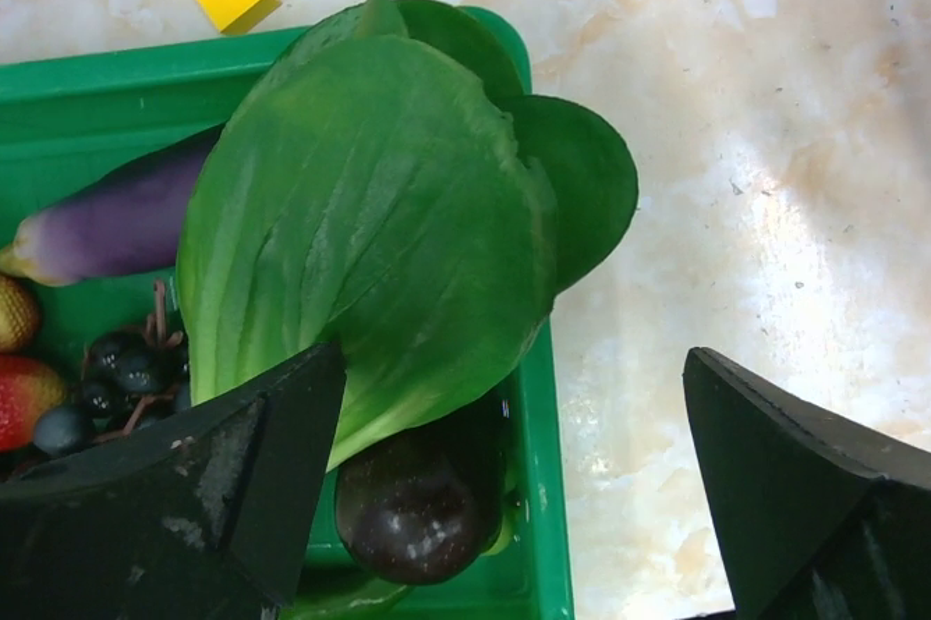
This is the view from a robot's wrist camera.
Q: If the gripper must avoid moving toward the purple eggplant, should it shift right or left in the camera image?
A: Right
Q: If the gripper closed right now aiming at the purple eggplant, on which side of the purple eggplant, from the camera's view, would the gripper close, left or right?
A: Right
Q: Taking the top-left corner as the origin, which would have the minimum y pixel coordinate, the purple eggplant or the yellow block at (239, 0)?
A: The yellow block
